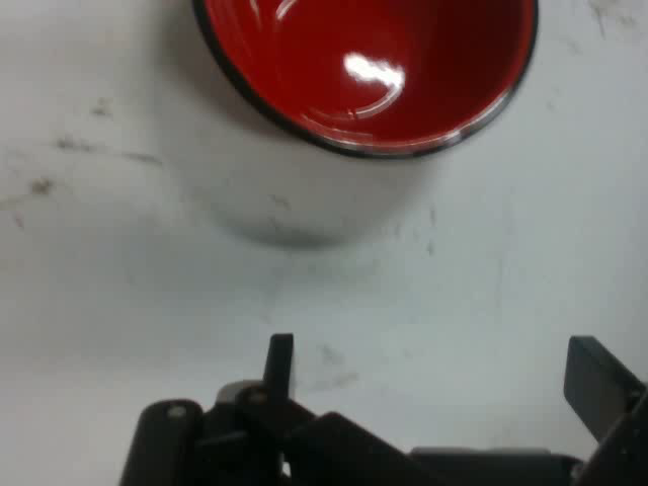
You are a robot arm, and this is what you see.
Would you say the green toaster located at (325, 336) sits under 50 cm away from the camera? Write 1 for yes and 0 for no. I can't find the green toaster in this picture.
Find a bowl. Give the pixel, then the depth in cm. (370, 71), 30.7 cm
Which is nearer to the camera, would you say: the spot at (370, 145) or the spot at (438, 95)? the spot at (370, 145)
What's the camera's distance to the spot at (118, 154)? roughly 28.1 cm
